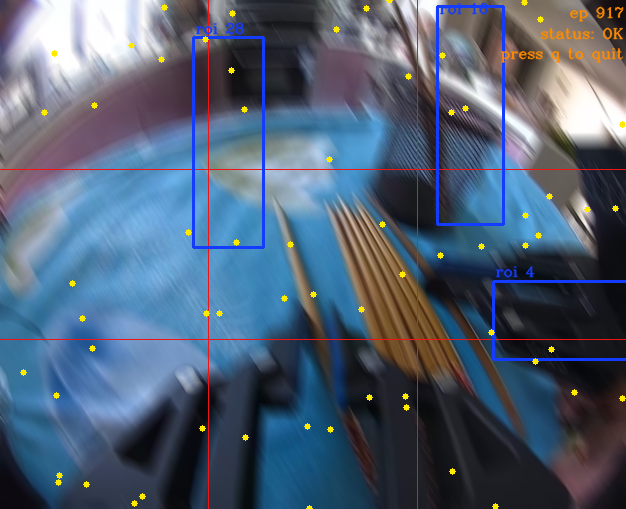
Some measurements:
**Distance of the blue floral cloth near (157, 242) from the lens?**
146 mm

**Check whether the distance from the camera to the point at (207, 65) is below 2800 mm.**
Yes

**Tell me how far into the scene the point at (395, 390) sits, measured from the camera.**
63 mm

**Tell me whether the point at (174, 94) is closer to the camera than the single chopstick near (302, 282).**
No

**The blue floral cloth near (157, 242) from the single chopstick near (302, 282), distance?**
109 mm

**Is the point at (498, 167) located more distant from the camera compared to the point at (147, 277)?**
Yes

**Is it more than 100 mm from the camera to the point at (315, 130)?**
Yes

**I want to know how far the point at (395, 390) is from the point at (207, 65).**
2221 mm

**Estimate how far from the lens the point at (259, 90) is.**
1854 mm

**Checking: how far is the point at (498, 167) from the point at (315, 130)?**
323 mm

